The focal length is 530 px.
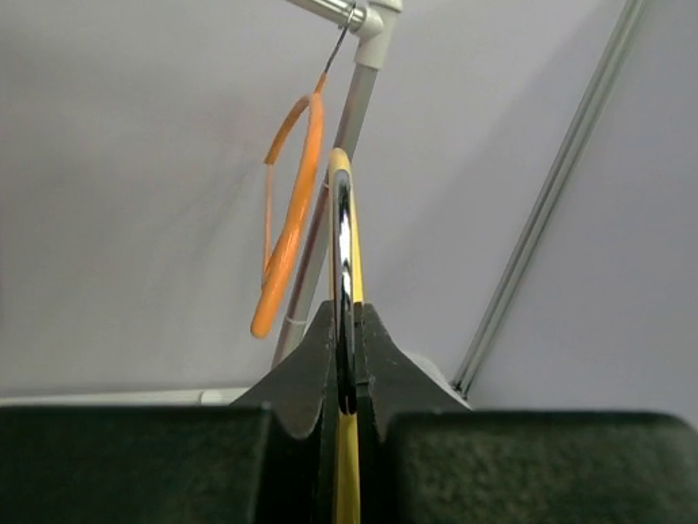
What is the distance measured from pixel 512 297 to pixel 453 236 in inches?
8.72

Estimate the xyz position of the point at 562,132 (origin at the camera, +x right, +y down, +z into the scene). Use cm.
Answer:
(39.6, -24.1, 96.2)

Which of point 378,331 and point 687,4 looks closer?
point 378,331

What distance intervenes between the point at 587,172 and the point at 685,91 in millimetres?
199

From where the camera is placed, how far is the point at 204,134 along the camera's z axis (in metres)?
0.64

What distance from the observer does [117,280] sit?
2.181 feet

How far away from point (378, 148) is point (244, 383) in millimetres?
423

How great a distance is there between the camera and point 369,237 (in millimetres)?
842

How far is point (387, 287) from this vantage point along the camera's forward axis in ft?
2.99

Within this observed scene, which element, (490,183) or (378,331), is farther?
(490,183)

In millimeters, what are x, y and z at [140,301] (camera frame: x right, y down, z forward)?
(-272, 51, 692)

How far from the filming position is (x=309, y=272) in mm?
517

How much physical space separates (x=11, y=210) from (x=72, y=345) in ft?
0.63

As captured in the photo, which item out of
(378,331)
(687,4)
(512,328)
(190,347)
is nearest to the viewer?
(378,331)

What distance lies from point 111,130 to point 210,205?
14.8 cm

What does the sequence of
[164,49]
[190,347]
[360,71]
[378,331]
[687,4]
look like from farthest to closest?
1. [687,4]
2. [190,347]
3. [164,49]
4. [360,71]
5. [378,331]

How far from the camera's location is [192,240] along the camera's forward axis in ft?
2.27

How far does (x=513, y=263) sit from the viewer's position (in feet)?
3.43

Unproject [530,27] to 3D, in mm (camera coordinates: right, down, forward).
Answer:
(289, -372, 818)

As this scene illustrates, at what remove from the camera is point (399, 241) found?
0.88 m

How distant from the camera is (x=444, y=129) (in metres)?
0.82

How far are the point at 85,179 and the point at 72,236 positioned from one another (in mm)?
71

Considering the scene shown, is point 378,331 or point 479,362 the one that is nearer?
point 378,331
